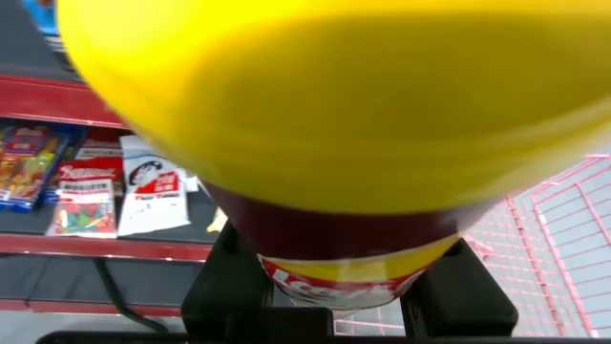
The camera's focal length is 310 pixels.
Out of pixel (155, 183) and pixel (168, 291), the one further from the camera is pixel (168, 291).
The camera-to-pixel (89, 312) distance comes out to 0.940 m.
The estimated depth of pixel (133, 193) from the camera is 0.653 m.
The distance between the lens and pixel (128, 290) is 0.948 m.
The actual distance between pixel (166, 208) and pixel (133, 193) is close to 0.075 m.
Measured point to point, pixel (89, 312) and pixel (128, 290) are 0.129 m apart.
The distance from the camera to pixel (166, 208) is 0.656 m.
